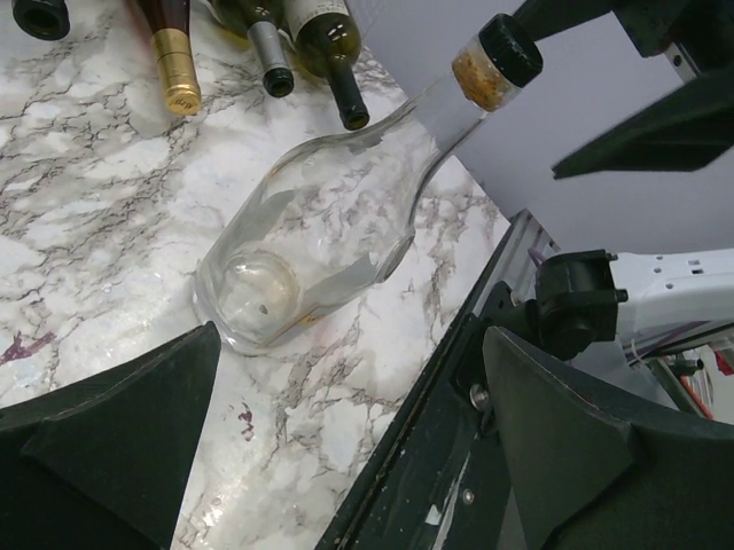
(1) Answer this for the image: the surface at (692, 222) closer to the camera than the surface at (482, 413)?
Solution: No.
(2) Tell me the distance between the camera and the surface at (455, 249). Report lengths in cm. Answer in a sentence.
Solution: In camera coordinates, the surface at (455, 249) has a depth of 56.5 centimetres.
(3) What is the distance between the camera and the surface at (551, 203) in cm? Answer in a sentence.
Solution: The camera sees the surface at (551, 203) at a depth of 71.3 centimetres.
